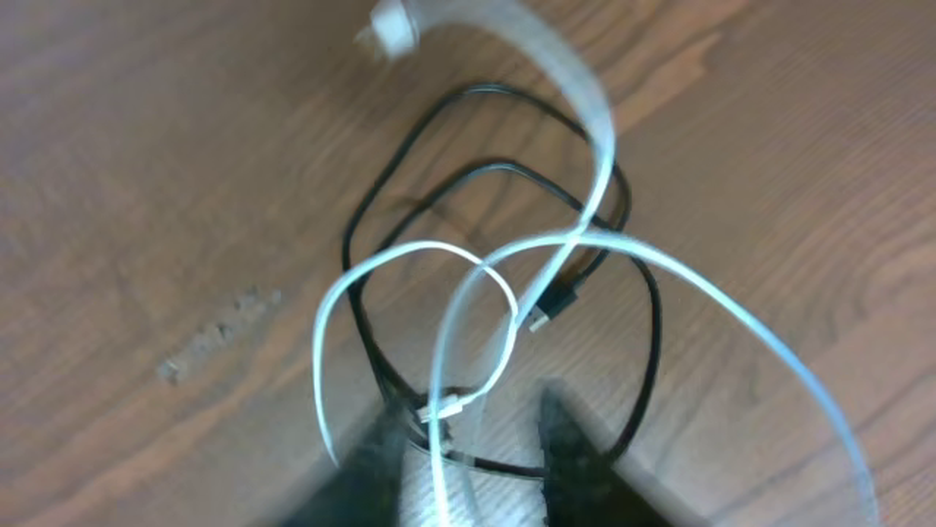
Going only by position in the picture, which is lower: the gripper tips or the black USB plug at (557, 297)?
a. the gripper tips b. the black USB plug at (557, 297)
a. the gripper tips
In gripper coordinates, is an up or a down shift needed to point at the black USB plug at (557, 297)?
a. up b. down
b. down
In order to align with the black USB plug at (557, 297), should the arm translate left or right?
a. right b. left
a. right
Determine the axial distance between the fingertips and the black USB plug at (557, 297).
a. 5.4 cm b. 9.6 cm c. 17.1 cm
c. 17.1 cm
